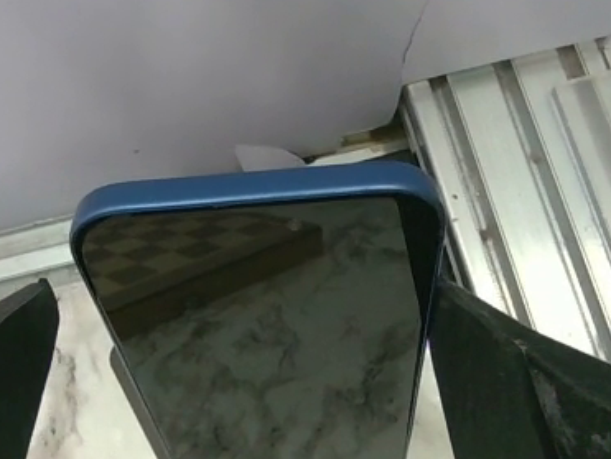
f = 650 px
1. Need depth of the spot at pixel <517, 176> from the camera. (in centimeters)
28.3cm.
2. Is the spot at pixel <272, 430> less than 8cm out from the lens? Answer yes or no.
No.
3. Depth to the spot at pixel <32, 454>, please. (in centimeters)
25.8cm.
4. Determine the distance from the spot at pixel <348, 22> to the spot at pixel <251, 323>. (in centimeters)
12.7cm.
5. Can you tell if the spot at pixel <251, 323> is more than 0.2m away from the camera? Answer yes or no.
No.
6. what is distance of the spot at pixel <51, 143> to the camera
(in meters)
0.243m.
